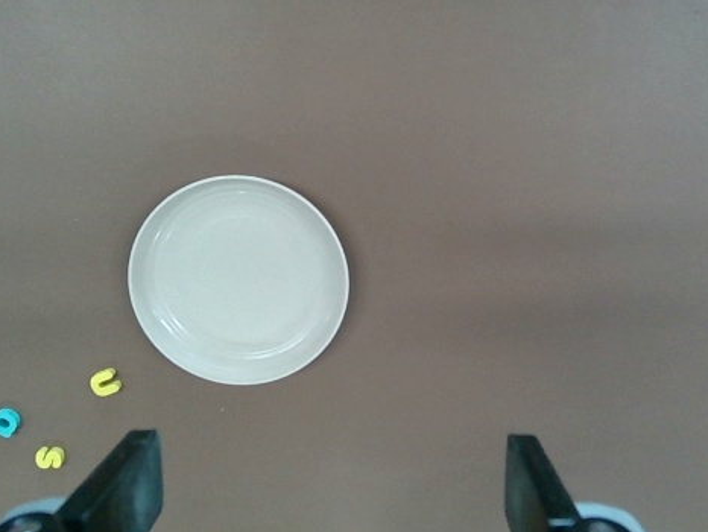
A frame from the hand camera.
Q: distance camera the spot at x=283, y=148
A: 53.2 cm.
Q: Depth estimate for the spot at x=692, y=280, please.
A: 57.1 cm.
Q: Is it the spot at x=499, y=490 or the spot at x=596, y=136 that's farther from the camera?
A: The spot at x=499, y=490.
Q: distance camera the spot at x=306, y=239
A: 54.7 cm.
